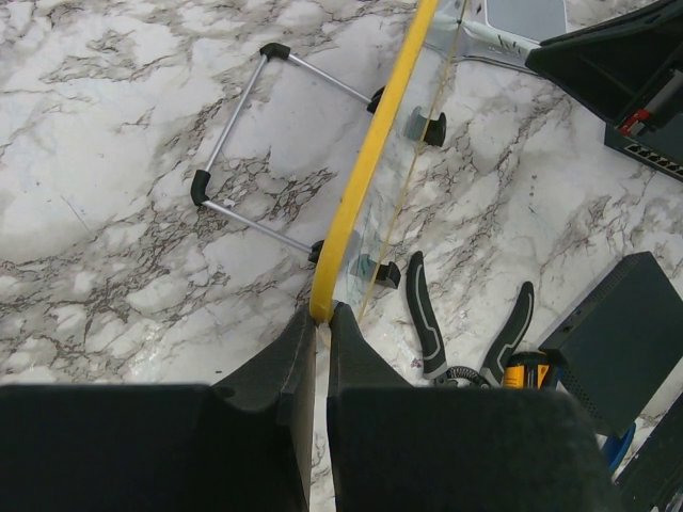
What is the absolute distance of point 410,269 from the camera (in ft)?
1.145

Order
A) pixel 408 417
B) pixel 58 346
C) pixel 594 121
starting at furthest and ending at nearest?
pixel 594 121, pixel 58 346, pixel 408 417

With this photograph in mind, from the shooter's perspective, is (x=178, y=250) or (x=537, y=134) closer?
(x=178, y=250)

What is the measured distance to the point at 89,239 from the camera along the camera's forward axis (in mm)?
282

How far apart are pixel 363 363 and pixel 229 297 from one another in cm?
23.1

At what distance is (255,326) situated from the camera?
1.008 ft

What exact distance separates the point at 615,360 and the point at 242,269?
1.115ft

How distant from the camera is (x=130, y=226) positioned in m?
0.292

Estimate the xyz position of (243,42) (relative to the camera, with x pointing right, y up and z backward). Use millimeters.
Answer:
(-84, 181, -343)

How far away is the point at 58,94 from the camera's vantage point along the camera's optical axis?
29.2cm

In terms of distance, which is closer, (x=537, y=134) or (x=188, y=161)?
(x=188, y=161)

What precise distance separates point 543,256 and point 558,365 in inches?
4.05

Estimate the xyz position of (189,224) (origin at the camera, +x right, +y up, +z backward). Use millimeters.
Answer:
(-114, 27, -305)

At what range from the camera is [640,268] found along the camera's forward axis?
0.407 metres

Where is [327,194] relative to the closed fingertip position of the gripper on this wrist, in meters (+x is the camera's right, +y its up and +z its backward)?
(-0.008, 0.073, -0.193)

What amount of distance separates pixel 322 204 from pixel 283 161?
46mm

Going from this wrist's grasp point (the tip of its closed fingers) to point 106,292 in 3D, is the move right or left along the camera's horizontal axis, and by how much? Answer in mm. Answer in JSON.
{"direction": "left", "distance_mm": 155}

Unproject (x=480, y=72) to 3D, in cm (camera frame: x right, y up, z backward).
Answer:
(13.6, 19.0, -41.7)

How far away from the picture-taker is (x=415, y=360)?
342 mm

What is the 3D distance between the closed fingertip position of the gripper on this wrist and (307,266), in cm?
18.0

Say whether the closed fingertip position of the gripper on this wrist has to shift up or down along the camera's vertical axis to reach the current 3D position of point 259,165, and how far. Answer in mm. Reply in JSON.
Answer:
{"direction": "up", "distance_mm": 94}

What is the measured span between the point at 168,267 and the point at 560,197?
373mm

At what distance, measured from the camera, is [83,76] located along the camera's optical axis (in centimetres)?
29.9

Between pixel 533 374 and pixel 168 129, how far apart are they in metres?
0.354

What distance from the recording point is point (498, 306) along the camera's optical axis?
0.376 meters

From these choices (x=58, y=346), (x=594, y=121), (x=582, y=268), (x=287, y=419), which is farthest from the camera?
(x=594, y=121)
